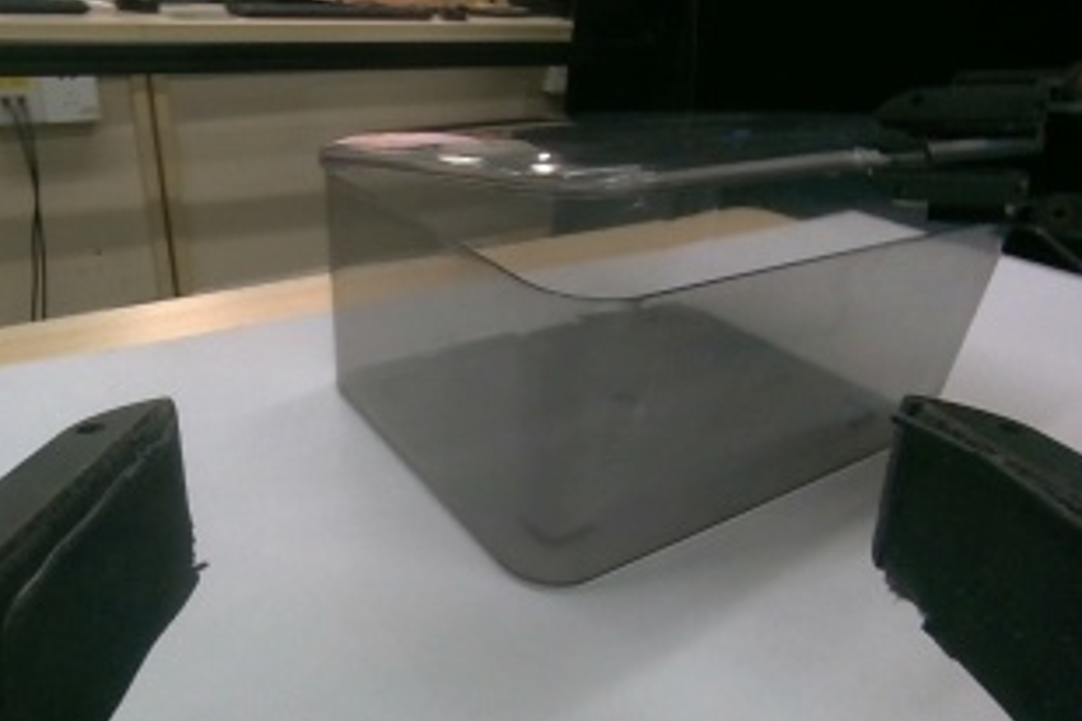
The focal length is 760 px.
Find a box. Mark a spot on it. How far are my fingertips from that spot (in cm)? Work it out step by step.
Where the fingertips would meet: pixel (517, 432), depth ≈ 11.4 cm
Box: pixel (649, 302), depth ≈ 19.4 cm
Forward = object depth − fingertip depth = 19.4 − 11.4 = 8.0 cm
Right of the fingertips ≈ 4.1 cm
Down from the fingertips ≈ -2.8 cm
Total distance = √(forward² + right² + down²) = √(8.0² + 4.1² + (-2.8)²) = 9.4 cm
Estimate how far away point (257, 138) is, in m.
1.46
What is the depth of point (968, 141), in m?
0.21
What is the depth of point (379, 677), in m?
0.21
